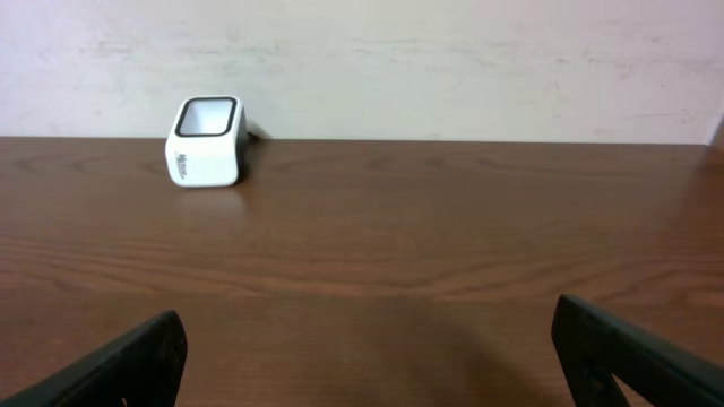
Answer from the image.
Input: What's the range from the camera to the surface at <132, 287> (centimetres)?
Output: 33.0 centimetres.
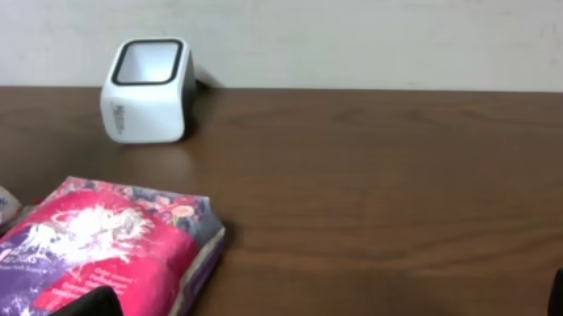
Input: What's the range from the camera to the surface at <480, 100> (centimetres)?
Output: 55.0 centimetres.
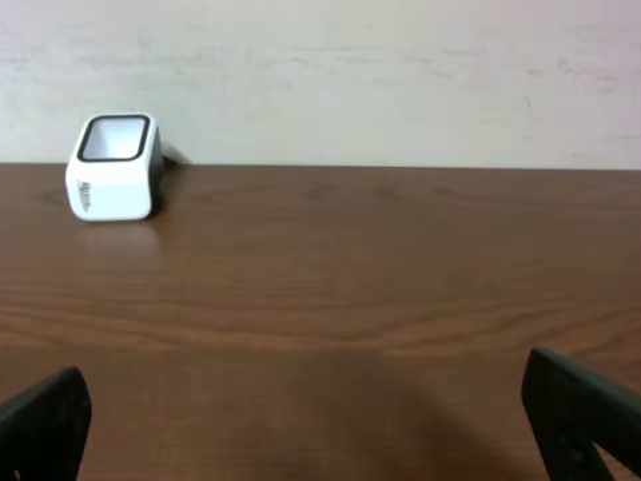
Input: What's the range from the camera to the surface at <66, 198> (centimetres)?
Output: 50.8 centimetres.
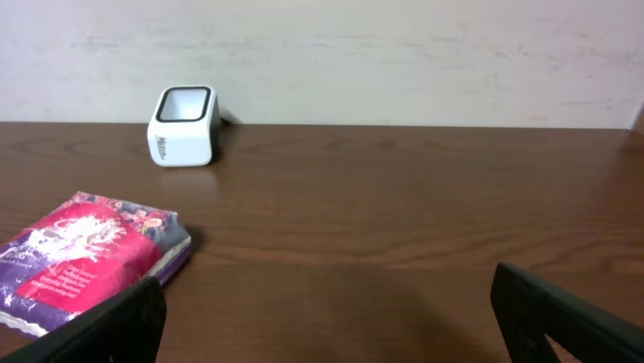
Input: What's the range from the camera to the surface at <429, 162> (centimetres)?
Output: 48.8 centimetres.
